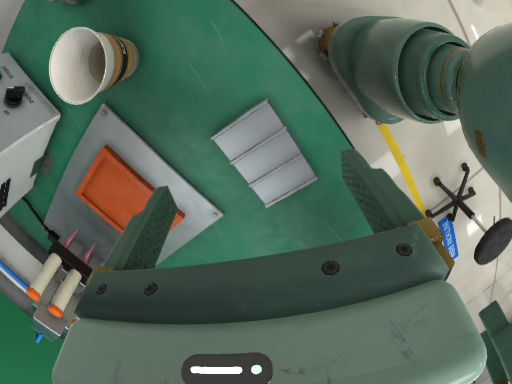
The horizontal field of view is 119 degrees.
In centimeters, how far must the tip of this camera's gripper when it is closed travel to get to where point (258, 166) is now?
22.5

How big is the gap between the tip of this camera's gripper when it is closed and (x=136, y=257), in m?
0.083

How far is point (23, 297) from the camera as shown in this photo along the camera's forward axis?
393mm

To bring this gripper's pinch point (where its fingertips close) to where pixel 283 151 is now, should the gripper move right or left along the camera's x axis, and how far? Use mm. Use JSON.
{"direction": "right", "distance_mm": 42}

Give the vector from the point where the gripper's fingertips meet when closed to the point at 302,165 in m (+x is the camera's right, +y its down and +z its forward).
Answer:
(0.073, -0.034, 0.221)

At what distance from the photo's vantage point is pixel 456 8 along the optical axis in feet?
2.412

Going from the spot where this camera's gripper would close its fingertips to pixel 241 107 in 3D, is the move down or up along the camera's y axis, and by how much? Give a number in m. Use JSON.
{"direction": "up", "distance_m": 0.113}

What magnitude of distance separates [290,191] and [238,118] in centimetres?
14.4

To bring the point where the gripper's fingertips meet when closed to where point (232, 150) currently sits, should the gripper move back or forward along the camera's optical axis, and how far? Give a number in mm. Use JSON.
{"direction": "forward", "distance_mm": 209}

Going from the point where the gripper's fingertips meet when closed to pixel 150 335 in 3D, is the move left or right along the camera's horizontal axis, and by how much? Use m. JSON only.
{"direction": "left", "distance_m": 0.024}

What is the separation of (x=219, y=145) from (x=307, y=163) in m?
0.137

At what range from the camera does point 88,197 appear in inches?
15.54

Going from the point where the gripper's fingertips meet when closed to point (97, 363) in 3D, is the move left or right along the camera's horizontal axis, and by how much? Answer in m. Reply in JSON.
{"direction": "left", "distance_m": 0.038}

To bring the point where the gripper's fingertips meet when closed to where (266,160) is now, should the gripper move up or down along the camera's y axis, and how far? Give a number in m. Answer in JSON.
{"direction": "up", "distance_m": 0.041}

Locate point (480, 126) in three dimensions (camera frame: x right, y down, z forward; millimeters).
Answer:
(374, -109, 277)

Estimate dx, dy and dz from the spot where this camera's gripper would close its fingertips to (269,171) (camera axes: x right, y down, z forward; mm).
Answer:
(22, -25, 224)

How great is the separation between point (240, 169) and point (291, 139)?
3.57 inches

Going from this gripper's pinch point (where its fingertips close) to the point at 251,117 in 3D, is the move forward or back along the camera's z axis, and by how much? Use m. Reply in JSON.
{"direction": "forward", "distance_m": 0.182}

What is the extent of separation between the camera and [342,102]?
1.081m

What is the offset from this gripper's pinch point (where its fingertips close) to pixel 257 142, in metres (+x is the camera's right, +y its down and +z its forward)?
(0.003, -0.066, 0.202)
